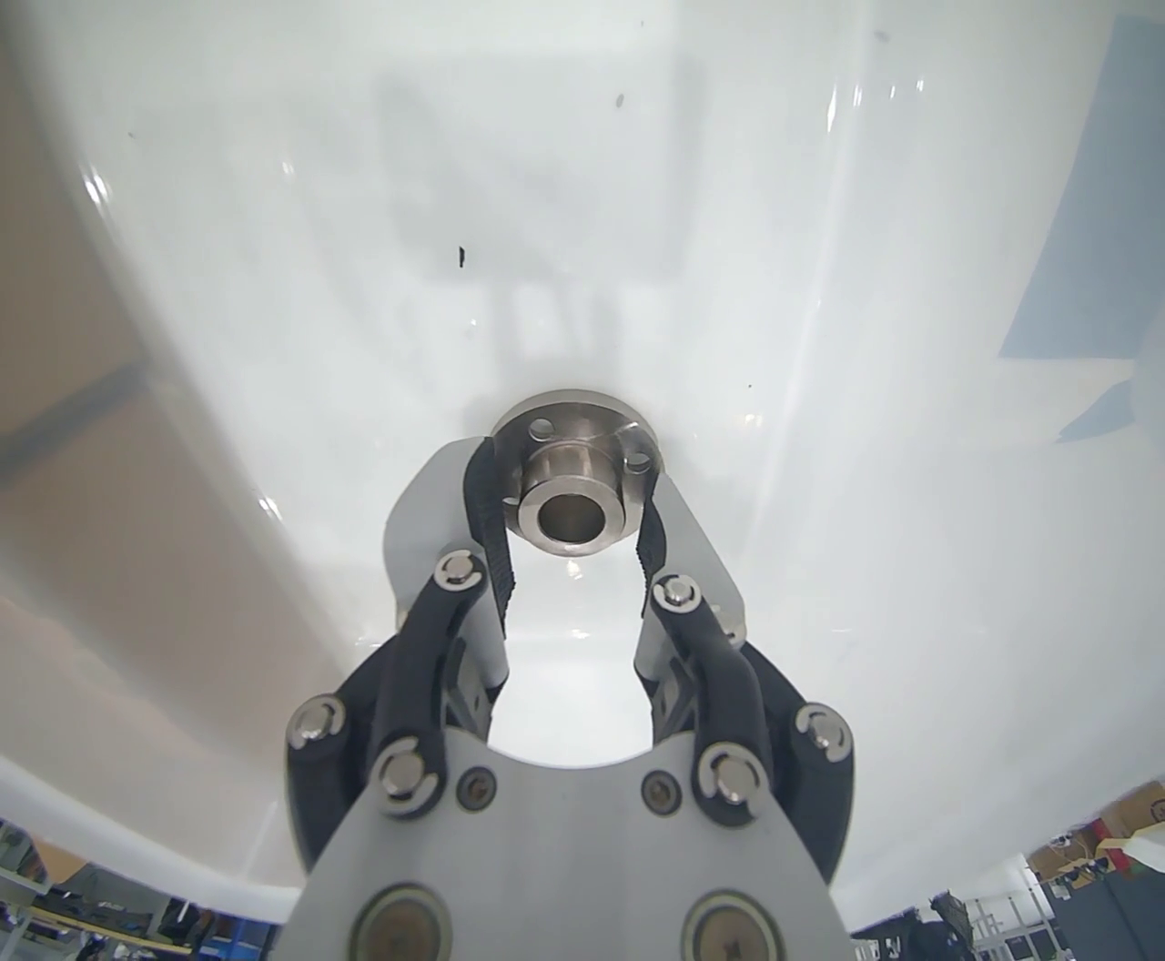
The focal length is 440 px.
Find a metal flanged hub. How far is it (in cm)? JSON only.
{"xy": [576, 455], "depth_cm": 12.1}
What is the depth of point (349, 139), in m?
0.088
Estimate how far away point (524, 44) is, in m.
0.080
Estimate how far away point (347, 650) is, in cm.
19.5
